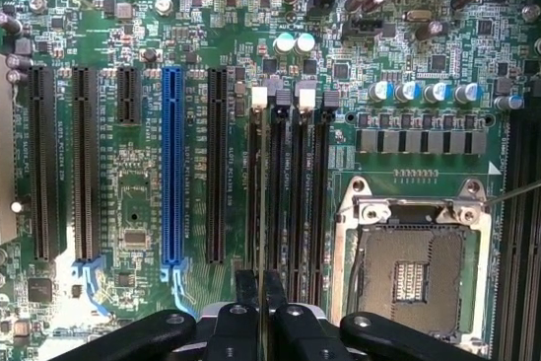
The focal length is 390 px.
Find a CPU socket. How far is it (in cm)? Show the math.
Position in the image: (409, 279)
Opposite edges: (332, 260), (487, 265)
Span in pixels = √((487 - 332)² + (265 - 260)²) = 155 px
True span ≈ 7.7 cm
Distance = focal length × true span / span in pixels = 390 × 7.7 / 155 = 19.4 cm
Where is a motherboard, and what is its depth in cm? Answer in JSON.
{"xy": [58, 33], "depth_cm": 17.7}
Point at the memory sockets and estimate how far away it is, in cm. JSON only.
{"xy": [293, 189], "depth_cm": 18.1}
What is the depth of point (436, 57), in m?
0.178
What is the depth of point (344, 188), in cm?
18.4
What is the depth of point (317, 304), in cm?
18.6
